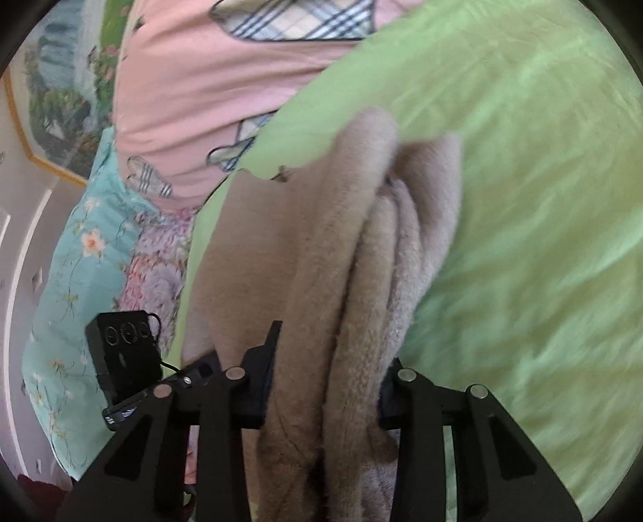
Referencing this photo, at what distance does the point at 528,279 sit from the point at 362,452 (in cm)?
9.6

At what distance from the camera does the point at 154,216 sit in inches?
27.24

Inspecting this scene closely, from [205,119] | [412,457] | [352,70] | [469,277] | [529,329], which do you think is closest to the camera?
[412,457]

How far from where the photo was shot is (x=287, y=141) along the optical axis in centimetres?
30.2

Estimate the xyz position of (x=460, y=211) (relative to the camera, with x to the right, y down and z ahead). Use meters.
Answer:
(0.078, -0.030, 0.119)

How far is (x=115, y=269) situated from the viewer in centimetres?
59.9

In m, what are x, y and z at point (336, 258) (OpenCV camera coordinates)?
(0.006, -0.003, 0.085)

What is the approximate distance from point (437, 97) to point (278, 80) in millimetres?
242

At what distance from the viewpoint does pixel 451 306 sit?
0.11 meters

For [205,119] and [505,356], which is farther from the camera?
[205,119]

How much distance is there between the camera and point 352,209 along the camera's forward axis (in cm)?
8.9

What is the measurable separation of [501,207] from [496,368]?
7.6cm

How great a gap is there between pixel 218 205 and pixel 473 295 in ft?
1.64

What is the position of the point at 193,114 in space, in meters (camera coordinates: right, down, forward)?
(-0.215, -0.260, 0.329)

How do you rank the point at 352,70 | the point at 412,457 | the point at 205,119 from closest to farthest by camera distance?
the point at 412,457 < the point at 352,70 < the point at 205,119

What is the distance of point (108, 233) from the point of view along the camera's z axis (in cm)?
58.0

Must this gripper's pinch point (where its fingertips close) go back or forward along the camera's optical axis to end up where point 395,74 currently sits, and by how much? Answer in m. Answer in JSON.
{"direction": "forward", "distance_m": 0.043}

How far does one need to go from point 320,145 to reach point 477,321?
22.8cm

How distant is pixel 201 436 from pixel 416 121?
0.21 m

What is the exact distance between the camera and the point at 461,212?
119 millimetres

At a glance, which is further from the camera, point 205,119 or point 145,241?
point 145,241

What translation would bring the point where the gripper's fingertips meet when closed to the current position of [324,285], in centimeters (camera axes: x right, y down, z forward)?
(0.0, -3.0, -4.6)

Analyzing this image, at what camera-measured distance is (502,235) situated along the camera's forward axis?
0.10 metres

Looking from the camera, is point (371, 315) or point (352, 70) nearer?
point (371, 315)

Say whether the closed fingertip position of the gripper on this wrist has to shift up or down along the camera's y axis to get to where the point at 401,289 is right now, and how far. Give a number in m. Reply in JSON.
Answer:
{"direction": "up", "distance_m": 0.028}

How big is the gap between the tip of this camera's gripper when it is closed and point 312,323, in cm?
5.1

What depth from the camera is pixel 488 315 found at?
92mm
